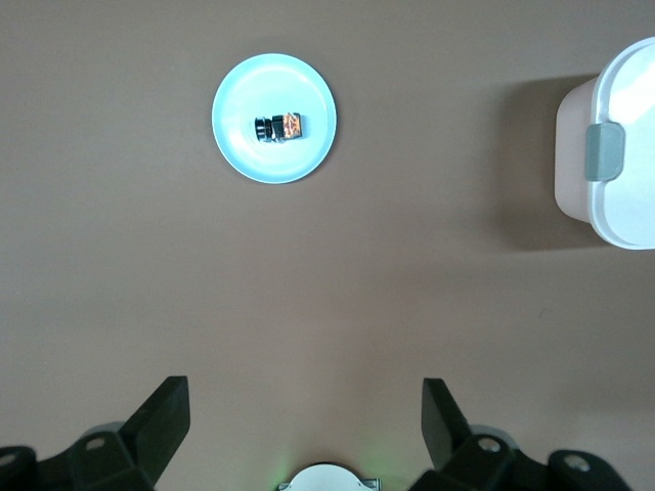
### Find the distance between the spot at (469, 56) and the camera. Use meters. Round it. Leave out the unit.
0.58

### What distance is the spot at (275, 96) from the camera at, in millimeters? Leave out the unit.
590

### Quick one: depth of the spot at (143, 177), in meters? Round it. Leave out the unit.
0.62

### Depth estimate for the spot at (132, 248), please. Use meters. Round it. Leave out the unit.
0.65

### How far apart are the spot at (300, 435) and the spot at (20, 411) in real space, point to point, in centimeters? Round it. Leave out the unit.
51

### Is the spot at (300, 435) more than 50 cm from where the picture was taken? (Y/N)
Y

